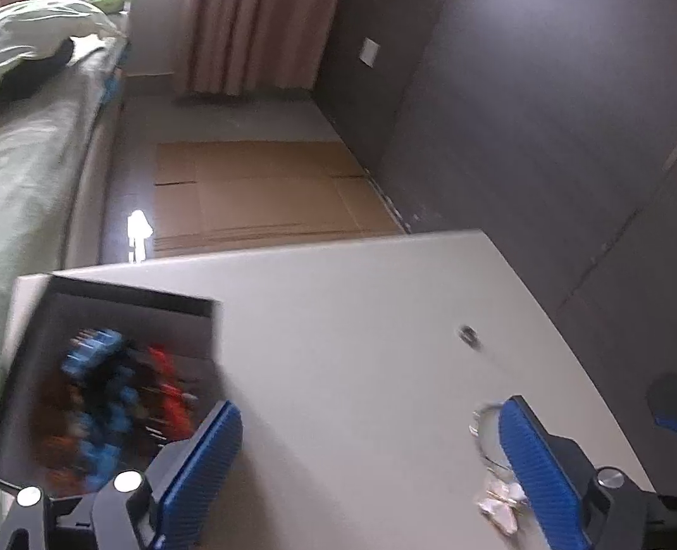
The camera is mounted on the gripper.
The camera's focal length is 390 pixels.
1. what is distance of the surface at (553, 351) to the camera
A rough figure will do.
The surface at (553, 351) sits about 31 cm away.
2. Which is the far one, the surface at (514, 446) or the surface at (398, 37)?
The surface at (398, 37), it's more distant.
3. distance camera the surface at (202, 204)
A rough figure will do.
Roughly 103 cm.
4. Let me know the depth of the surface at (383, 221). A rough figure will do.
It's roughly 116 cm from the lens.
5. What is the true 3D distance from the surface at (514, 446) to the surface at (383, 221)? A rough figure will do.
I'd say 109 cm.
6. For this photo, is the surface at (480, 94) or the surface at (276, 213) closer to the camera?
Pretty sure it's the surface at (480, 94).
